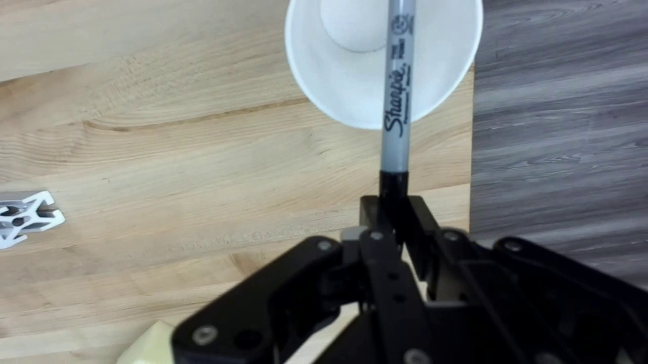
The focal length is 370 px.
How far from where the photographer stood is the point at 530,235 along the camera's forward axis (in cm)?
152.9

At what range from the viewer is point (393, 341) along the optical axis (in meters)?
0.073

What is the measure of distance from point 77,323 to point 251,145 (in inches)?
13.60

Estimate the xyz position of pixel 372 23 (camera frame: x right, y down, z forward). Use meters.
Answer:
(0.033, -0.112, 0.258)

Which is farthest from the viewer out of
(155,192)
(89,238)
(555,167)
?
(555,167)

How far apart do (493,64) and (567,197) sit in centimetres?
64.4

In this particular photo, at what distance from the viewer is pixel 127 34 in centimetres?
26.8

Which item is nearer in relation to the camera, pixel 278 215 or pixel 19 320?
pixel 278 215

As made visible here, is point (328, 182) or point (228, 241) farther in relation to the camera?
point (228, 241)

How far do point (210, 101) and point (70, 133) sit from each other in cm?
12.6

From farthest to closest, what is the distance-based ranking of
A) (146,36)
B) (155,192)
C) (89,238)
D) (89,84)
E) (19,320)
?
(19,320) > (89,238) > (155,192) > (89,84) > (146,36)

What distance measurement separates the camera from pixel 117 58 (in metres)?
0.278

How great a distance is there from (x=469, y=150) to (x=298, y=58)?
0.206 m

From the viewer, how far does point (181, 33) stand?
10.57 inches

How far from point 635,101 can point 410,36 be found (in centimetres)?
143.6

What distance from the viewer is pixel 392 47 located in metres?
0.152

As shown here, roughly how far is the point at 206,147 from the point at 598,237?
1736 millimetres

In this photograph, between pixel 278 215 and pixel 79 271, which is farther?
pixel 79 271

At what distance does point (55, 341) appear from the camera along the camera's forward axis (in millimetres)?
479

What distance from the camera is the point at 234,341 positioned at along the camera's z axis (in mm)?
83

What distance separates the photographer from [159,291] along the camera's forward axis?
1.398ft

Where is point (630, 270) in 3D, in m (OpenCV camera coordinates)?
(1.338, 0.385, 1.638)

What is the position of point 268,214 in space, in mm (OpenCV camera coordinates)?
(-57, 31, 364)
